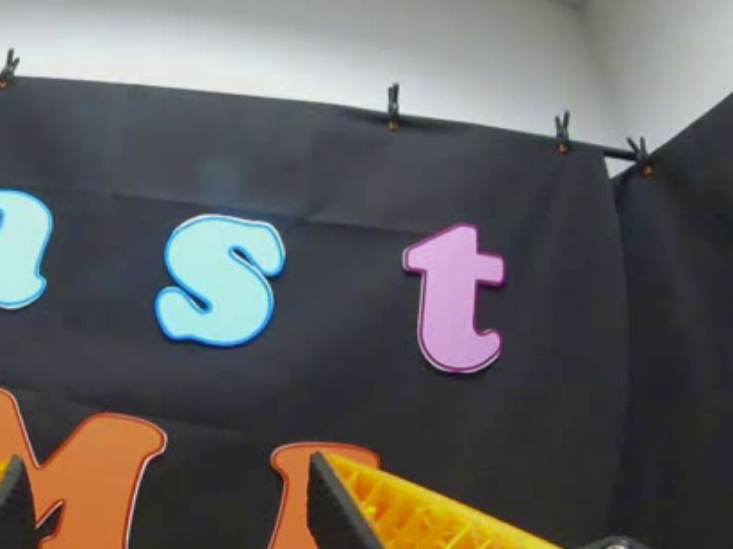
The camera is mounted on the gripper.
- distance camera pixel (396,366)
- Approximately 633 mm.
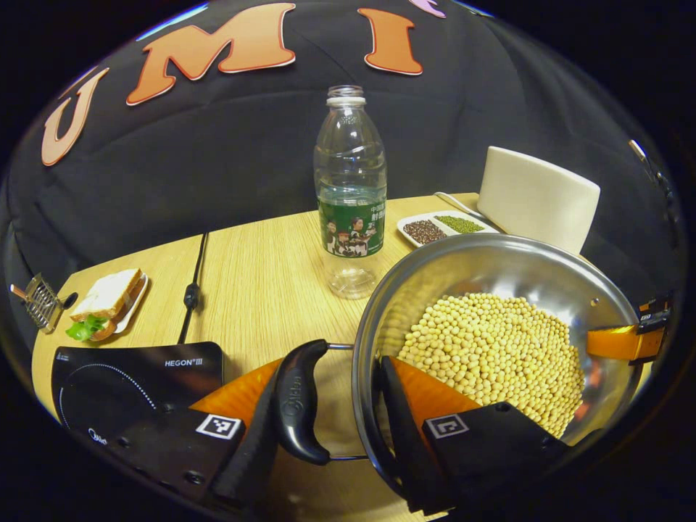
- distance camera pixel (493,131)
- Approximately 425 mm.
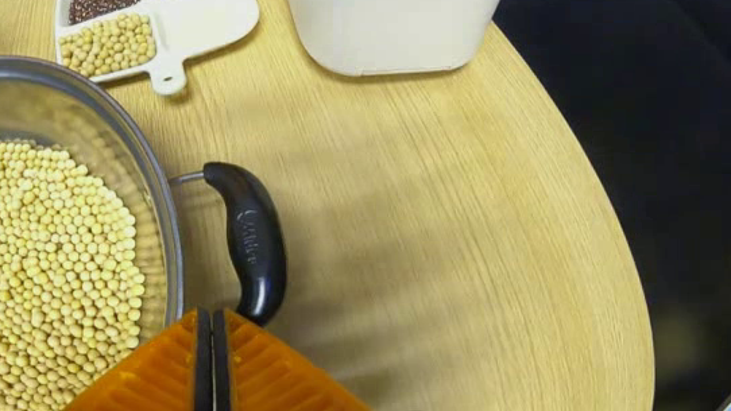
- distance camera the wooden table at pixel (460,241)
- Approximately 237 mm.
